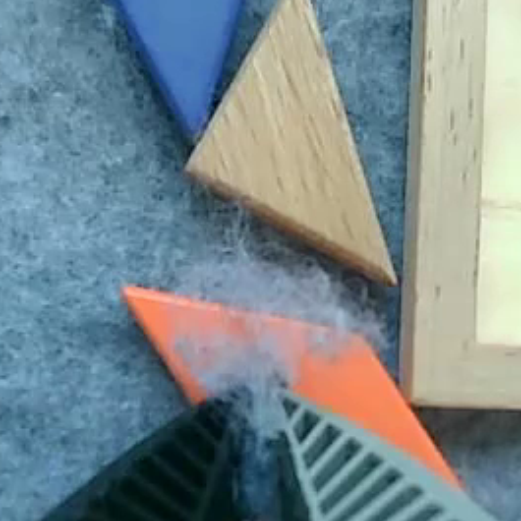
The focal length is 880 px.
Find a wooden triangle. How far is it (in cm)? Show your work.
Pixel: (299, 144)
Edge pixels: (191, 176), (349, 127)
Size in pixels = √((349 - 191)² + (176 - 127)²) = 165 px
Real size ≈ 2.3 cm
Depth = focal length × real size / size in pixels = 880 × 2.3 / 165 = 12.3 cm
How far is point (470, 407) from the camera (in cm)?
13.5
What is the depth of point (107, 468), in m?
0.108
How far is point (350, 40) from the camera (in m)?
0.137
